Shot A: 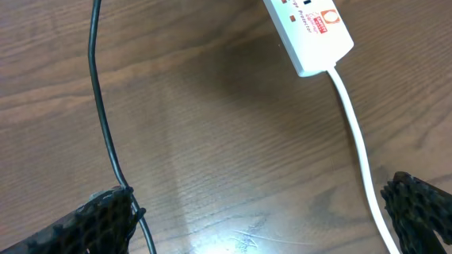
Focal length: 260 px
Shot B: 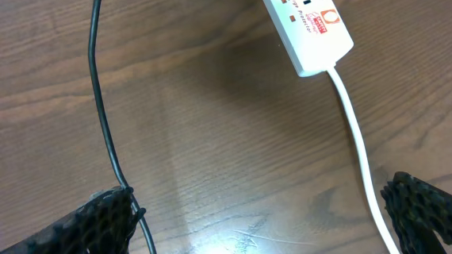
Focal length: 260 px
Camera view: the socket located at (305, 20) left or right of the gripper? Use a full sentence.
Relative to the gripper, the socket located at (305, 20) is on the right.
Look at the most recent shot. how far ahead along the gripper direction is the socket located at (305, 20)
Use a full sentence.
Along the gripper's pointing direction, the socket located at (305, 20) lies ahead of the fingertips by 20.6 centimetres.
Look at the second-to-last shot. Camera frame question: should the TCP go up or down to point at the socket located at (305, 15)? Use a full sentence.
In the gripper's camera frame, the direction toward the socket located at (305, 15) is up.
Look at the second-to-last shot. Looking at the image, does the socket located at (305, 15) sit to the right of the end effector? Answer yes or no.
Yes.
